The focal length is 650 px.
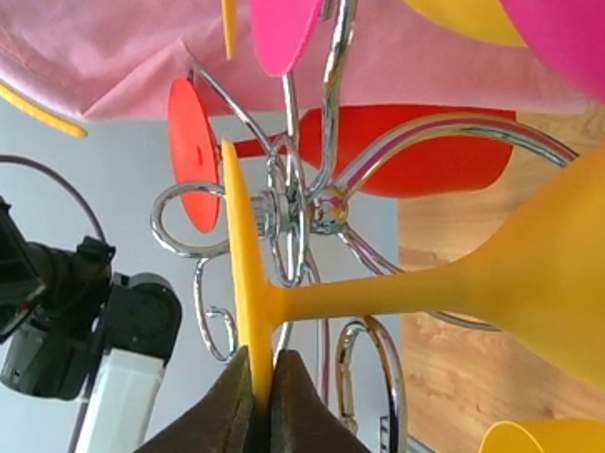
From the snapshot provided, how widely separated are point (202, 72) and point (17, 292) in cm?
25.4

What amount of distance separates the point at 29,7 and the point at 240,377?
0.28 metres

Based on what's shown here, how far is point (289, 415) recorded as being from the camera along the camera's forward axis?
0.326 feet

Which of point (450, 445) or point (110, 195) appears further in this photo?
point (110, 195)

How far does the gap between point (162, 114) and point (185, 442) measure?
0.28 m

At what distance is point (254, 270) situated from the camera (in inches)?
5.13

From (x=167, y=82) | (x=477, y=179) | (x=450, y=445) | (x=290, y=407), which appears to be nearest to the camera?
(x=290, y=407)

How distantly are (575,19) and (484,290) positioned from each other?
0.08 m

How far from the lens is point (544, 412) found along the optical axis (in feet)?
1.99

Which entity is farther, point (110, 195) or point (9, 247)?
point (110, 195)

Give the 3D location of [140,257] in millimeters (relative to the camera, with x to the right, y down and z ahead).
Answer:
(-226, 44, 905)

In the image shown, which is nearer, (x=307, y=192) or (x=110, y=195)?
(x=307, y=192)

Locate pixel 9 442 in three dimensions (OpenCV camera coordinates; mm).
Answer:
(-400, 294, 855)

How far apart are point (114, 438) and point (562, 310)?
0.51 m

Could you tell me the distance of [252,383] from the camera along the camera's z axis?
0.386 ft

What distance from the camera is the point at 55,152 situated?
2.875ft

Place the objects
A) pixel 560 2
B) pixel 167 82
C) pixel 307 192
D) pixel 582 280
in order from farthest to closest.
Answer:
pixel 167 82, pixel 307 192, pixel 560 2, pixel 582 280

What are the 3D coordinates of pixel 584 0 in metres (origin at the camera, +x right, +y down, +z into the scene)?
(0.070, -0.056, 0.165)

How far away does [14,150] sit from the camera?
862 millimetres

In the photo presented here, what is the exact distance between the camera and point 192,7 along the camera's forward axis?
347 mm

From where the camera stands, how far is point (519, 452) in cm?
39.6

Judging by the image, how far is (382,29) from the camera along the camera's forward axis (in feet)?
1.08

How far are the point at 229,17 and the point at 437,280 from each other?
6.08 inches
